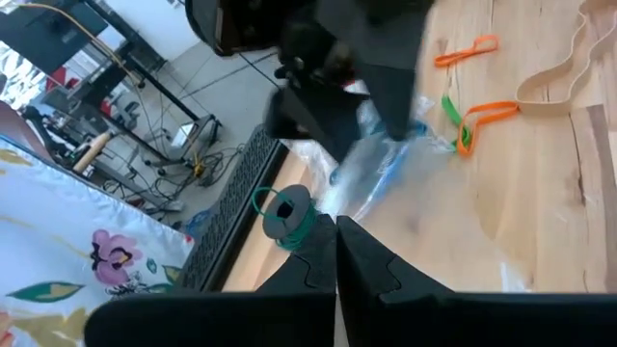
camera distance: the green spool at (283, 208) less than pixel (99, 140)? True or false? True
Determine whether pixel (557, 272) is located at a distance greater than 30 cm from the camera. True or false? False
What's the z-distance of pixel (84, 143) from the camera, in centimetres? About 237.5 cm
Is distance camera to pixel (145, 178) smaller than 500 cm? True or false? True
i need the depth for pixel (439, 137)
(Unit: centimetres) About 32.7 cm
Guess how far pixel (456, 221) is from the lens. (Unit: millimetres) About 261 mm
